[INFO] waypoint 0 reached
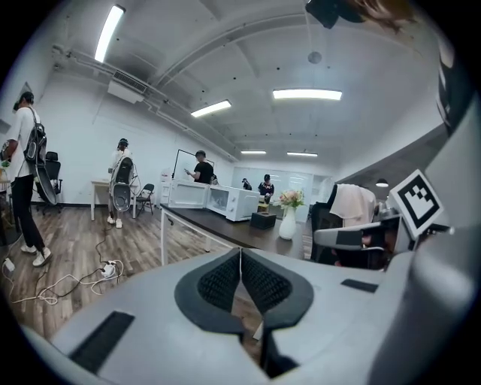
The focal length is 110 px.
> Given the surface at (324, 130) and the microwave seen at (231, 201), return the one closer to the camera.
microwave seen at (231, 201)
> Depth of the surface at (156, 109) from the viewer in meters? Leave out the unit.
2.42
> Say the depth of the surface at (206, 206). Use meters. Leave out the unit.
1.13
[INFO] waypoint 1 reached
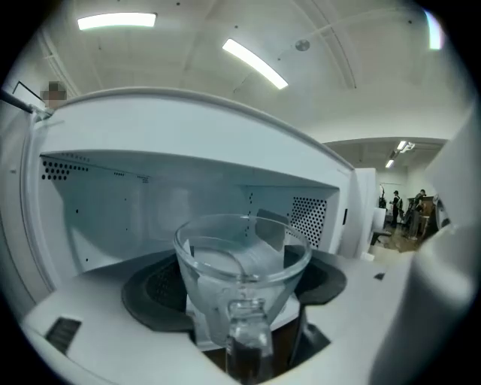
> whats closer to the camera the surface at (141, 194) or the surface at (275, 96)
surface at (141, 194)
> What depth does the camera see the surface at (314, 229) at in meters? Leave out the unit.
0.14
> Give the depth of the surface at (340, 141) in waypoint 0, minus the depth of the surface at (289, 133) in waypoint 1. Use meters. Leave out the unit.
3.69
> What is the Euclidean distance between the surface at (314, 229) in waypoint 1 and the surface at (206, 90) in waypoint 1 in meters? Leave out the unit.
4.16
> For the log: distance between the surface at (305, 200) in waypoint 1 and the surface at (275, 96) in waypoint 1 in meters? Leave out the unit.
4.07
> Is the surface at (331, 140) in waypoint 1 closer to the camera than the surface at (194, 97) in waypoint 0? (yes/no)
Yes.
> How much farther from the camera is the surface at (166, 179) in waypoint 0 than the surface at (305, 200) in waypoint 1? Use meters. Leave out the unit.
3.25
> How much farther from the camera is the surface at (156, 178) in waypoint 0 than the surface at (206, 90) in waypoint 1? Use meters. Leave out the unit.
0.59
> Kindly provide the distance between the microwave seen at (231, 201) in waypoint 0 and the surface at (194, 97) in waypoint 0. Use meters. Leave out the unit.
4.13
